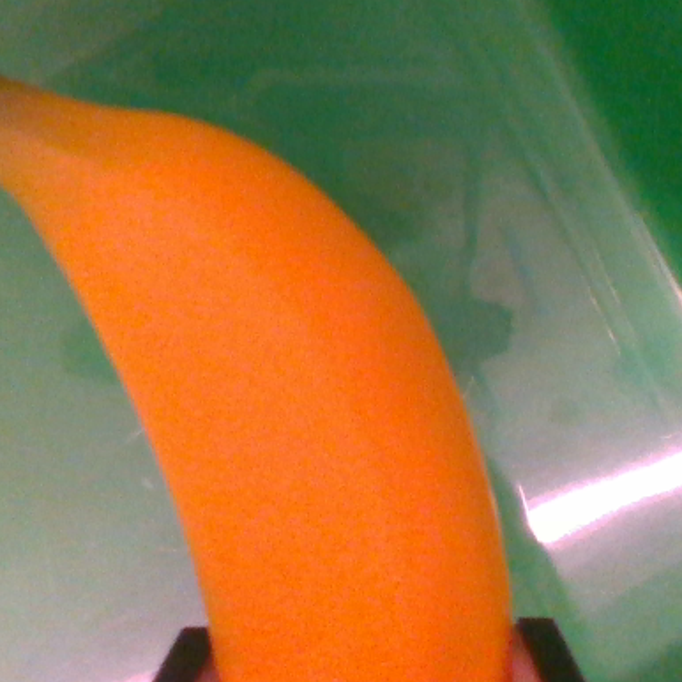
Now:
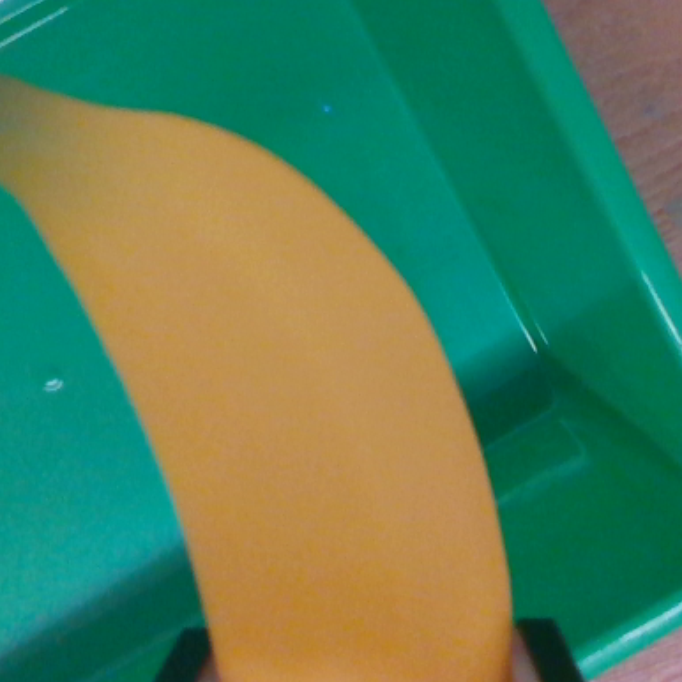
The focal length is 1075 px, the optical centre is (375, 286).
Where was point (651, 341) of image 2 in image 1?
out of view
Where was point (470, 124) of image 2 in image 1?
out of view
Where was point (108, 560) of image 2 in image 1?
out of view
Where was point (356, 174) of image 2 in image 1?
[488, 255]
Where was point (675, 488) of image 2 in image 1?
out of view
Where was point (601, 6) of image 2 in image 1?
out of view
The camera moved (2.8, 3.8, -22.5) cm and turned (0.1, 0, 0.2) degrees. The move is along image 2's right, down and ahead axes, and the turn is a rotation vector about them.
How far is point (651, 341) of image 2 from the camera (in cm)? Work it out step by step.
Match in image 1: out of view, so can't triangulate
Depth ~ 32.6 cm
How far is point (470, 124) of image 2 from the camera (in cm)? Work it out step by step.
Match in image 1: out of view, so can't triangulate
Depth ~ 36.5 cm
